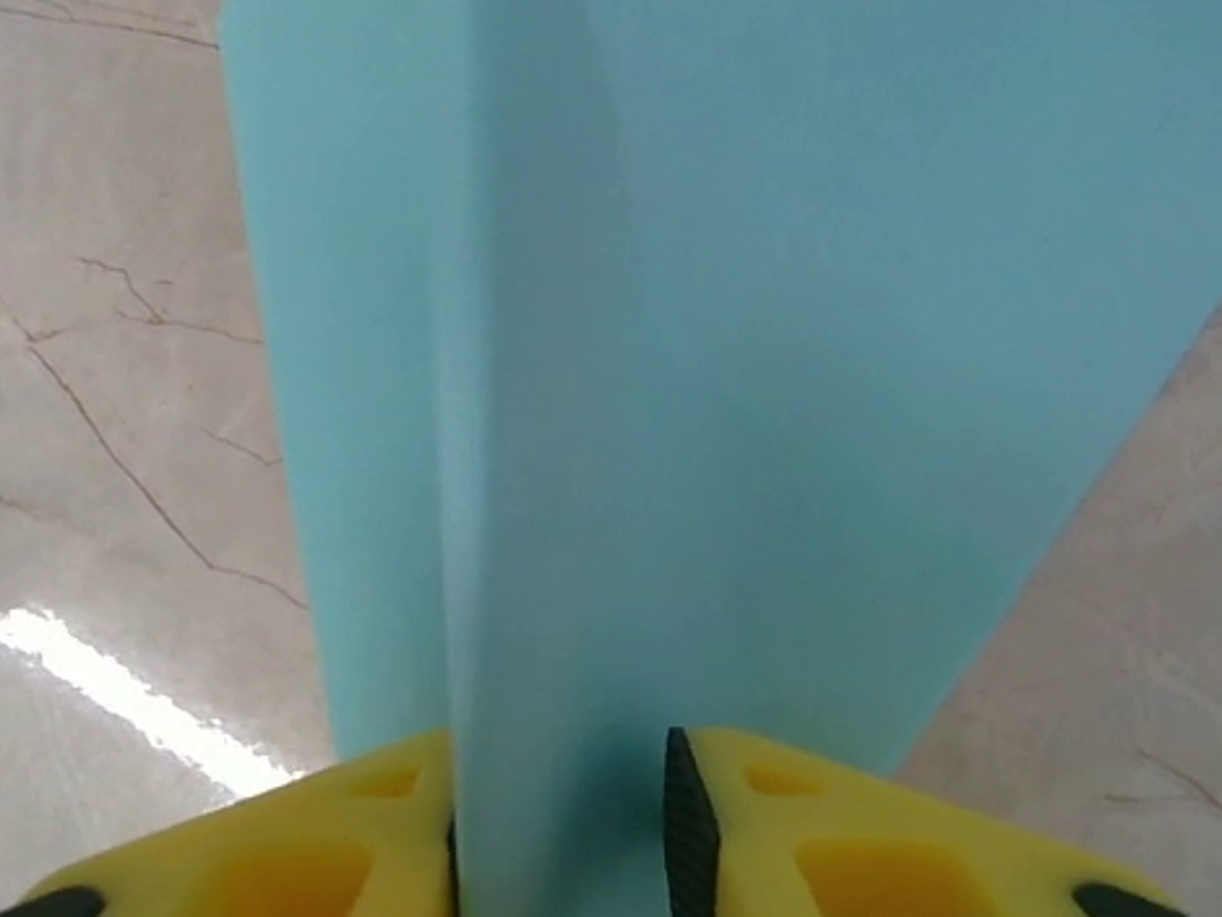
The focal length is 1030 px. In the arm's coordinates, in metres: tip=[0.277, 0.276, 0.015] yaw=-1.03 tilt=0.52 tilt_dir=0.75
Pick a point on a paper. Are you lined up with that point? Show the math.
Paper: pixel (762, 157)
Where the gripper would land: (587, 767)
Error right in the picture ≈ 0.017 m
Error up in the picture ≈ 0.056 m
Picture right, in the arm's axes = (cos(yaw), sin(yaw)) = (cos(-1.03), sin(-1.03)) = (0.515, -0.857)
Picture up, in the arm's axes = (-sin(yaw), cos(yaw)) = (0.857, 0.515)
Move = error right × picture right + error up × picture up = 0.017 × (0.515, -0.857) + 0.056 × (0.857, 0.515) = (0.057, 0.014) m
Target = tip + move = (0.277, 0.276) + (0.057, 0.014) = (0.334, 0.290) m
Length of the move = √(0.057² + 0.014²) = 0.059 m
Lined up (within 0.02 m)? 0.059 ≥ 0.02, so no
